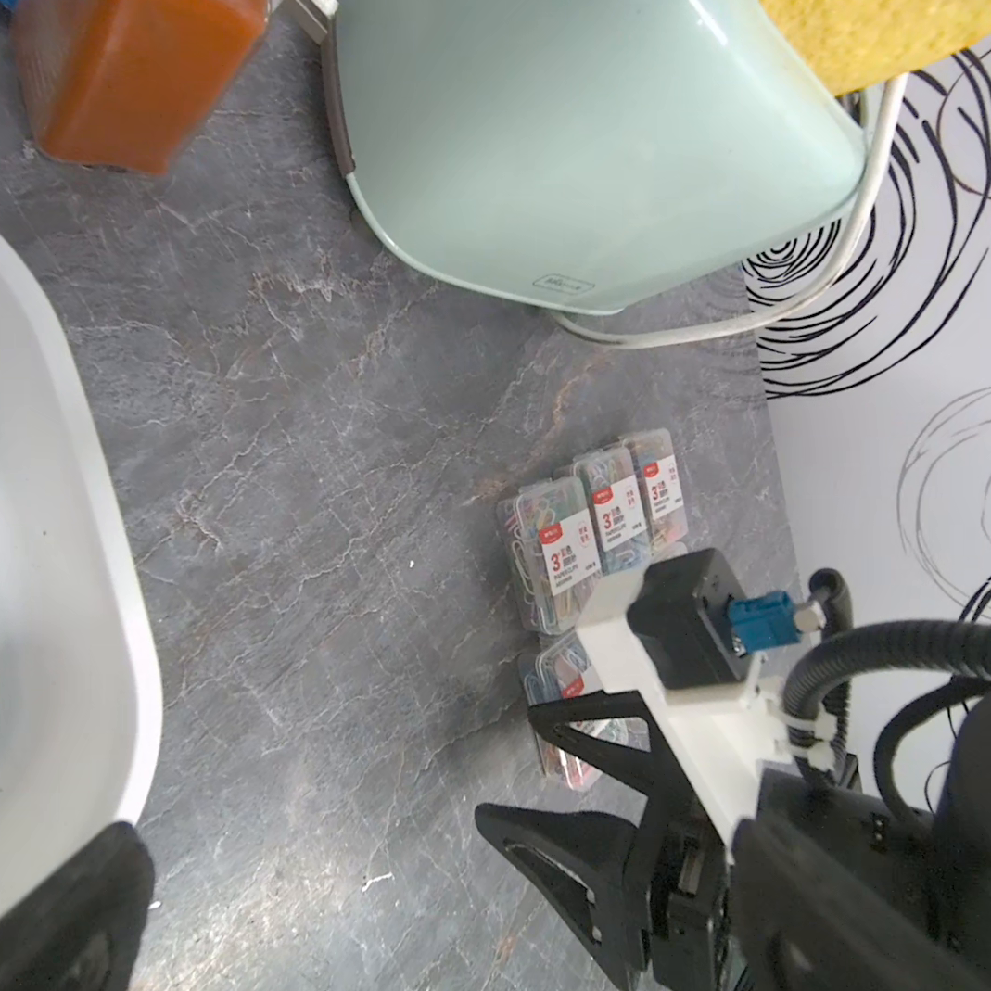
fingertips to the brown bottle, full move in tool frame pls 7.5 centimetres left, then 11.5 centimetres up, then 12.3 centimetres forward
